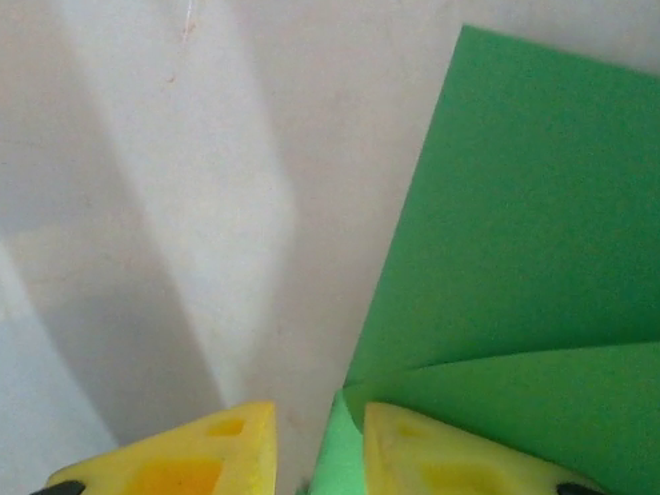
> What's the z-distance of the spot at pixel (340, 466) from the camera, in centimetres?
9.8 centimetres
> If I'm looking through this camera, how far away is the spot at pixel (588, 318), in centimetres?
6.5 centimetres
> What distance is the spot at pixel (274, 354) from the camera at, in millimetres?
115 millimetres
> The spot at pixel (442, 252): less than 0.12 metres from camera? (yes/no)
Yes
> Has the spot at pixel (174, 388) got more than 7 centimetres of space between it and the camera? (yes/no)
Yes
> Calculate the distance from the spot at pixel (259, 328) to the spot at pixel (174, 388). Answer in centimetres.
4.3 centimetres
